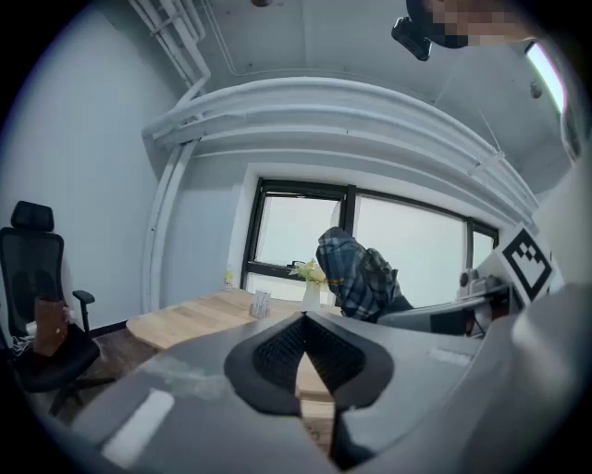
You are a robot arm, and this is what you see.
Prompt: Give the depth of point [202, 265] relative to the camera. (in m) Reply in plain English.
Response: Roughly 1.024 m from the viewpoint.

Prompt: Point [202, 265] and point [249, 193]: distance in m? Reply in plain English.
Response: About 0.755 m.

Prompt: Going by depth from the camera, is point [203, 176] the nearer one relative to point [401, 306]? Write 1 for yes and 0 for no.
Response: 0

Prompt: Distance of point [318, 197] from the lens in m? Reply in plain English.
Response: Around 1.258 m.

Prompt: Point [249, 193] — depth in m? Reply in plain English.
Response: Around 1.196 m.

